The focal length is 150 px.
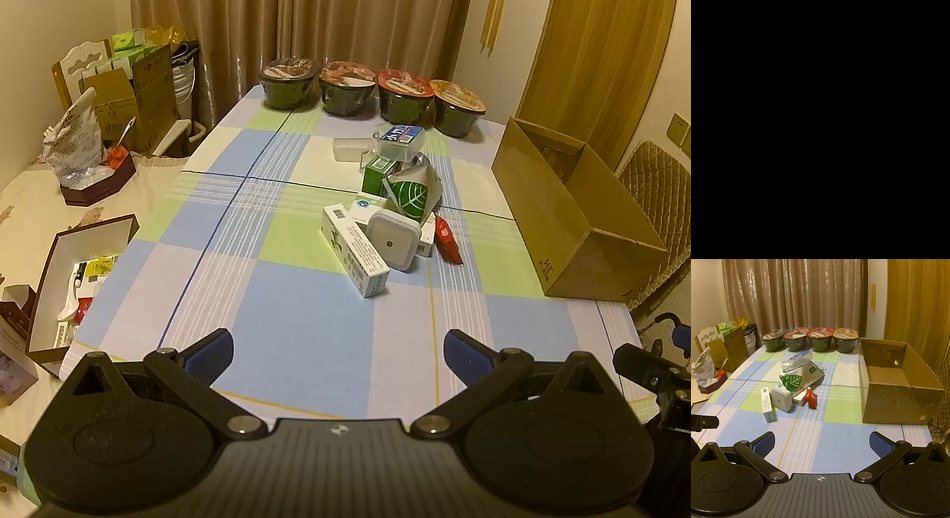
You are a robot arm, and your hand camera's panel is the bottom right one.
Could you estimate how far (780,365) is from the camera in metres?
0.669

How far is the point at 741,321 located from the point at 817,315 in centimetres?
91.3

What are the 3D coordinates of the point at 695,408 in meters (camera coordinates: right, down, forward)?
(-0.803, 0.110, 0.700)

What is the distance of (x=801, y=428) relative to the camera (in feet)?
1.238

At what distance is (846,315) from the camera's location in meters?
1.512

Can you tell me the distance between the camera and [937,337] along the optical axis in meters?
0.715

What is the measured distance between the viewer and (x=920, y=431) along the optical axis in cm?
33.4

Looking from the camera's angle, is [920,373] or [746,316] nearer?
[920,373]

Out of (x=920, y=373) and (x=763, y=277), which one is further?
(x=763, y=277)

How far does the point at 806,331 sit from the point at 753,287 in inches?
51.56

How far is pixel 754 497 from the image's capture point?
39 mm

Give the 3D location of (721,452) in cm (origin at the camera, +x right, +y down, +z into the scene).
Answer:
(-5.5, 3.5, 6.3)

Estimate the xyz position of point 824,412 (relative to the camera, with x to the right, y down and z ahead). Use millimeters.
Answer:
(12, 67, 424)

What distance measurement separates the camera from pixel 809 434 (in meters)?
0.360

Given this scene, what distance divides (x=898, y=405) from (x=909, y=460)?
28.6 centimetres

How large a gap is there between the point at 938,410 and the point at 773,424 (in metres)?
0.938

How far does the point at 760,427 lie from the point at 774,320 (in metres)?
1.585

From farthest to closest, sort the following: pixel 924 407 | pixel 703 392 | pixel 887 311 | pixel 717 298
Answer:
pixel 717 298, pixel 703 392, pixel 887 311, pixel 924 407

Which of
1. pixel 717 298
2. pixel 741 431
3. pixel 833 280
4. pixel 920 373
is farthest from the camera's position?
pixel 717 298

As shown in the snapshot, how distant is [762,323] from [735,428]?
1670 mm

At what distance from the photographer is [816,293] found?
1.431m

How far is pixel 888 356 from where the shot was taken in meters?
0.579
